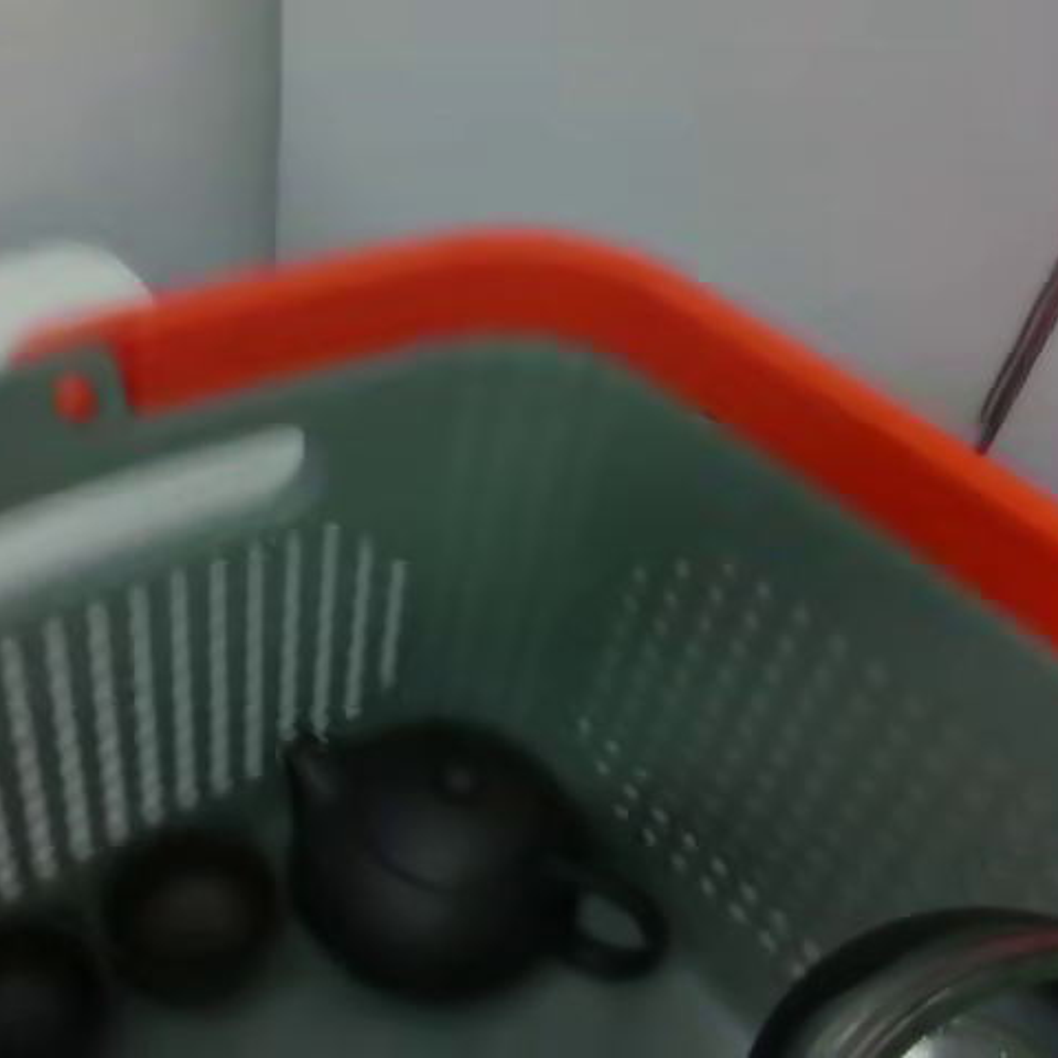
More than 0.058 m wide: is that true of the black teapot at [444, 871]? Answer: Yes
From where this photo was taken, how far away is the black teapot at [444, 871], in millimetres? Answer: 339 mm from the camera.
